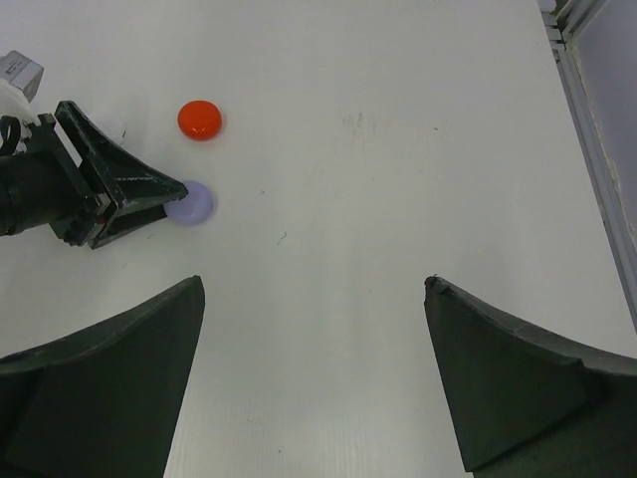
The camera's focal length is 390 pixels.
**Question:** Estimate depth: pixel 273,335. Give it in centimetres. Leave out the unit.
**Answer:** 37.2

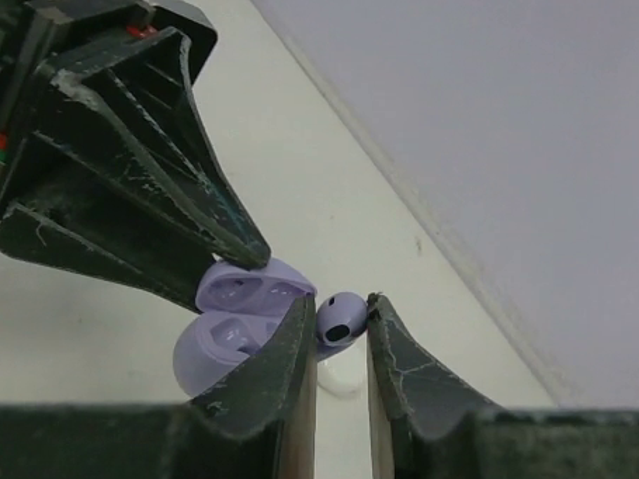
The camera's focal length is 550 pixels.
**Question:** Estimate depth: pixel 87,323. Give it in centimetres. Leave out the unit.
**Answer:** 33.3

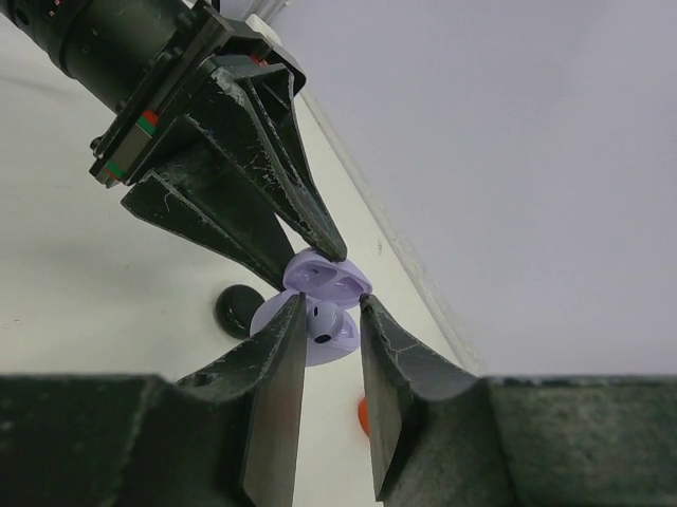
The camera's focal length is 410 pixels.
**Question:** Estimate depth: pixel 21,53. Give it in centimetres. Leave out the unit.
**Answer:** 34.1

